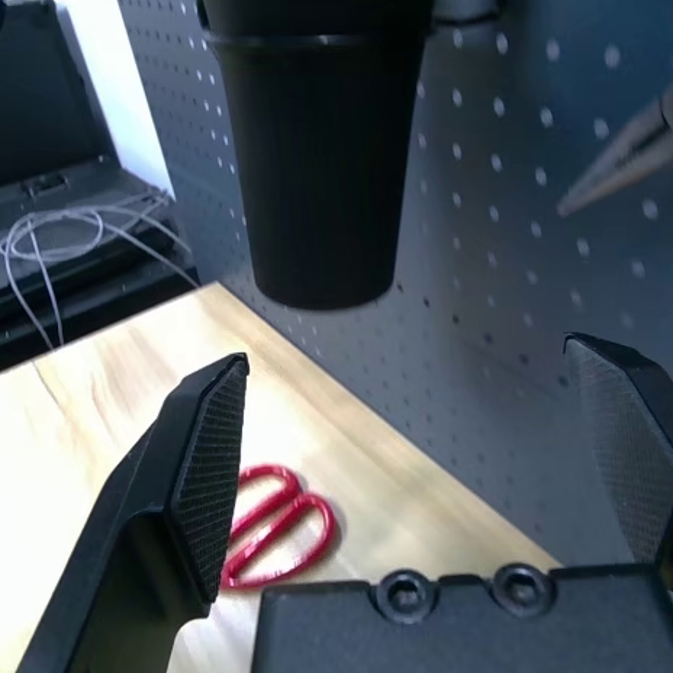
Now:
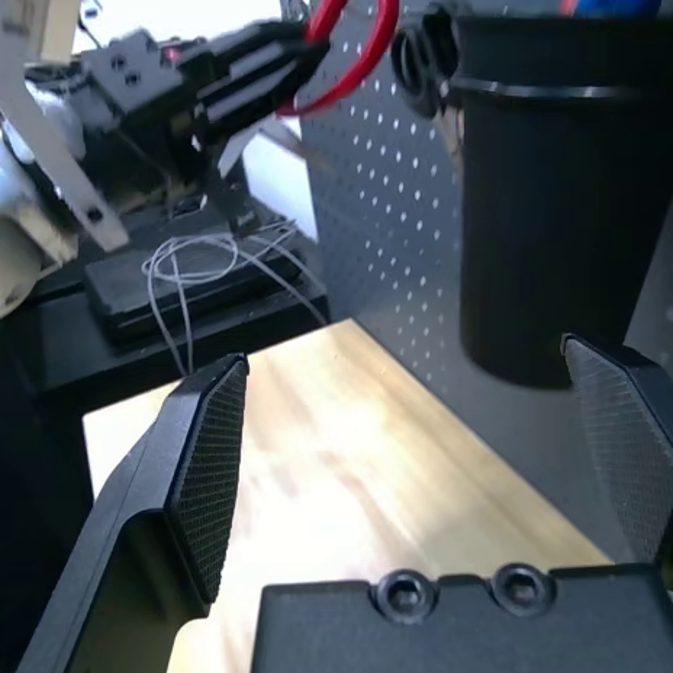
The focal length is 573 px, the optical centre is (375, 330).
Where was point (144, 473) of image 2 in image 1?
on the gripper
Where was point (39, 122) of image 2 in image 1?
out of view
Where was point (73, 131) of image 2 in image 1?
out of view
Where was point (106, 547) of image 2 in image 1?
on the gripper
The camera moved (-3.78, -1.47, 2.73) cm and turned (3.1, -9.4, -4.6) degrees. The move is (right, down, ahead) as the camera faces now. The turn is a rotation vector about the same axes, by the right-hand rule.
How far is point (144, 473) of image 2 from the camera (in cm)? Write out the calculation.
Same point in image 1: it moves with the camera, so can't triangulate
Depth ≈ 8.7 cm
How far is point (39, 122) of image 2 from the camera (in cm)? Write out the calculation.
Same point in image 1: out of view, so can't triangulate
Depth ≈ 18.7 cm
